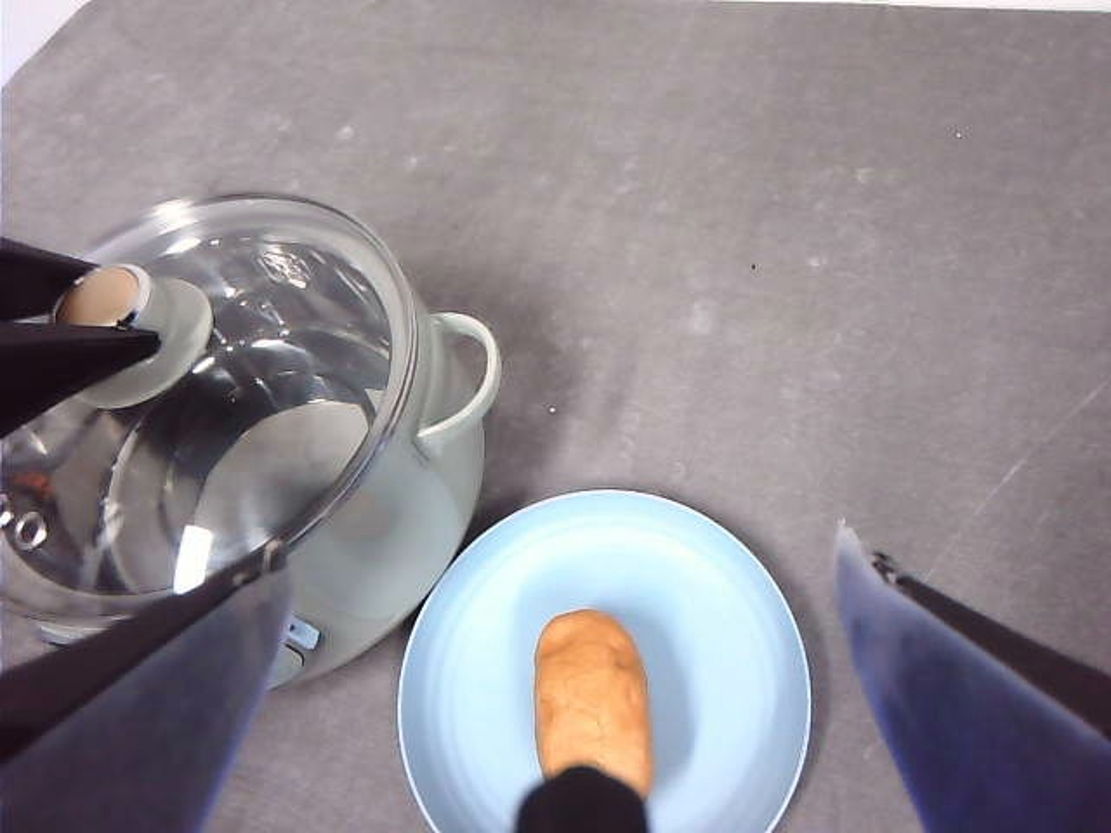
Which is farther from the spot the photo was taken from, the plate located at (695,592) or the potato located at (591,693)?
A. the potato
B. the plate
B.
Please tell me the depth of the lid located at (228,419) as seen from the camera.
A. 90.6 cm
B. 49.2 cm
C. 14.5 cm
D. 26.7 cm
B.
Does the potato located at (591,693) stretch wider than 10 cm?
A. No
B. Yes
A.
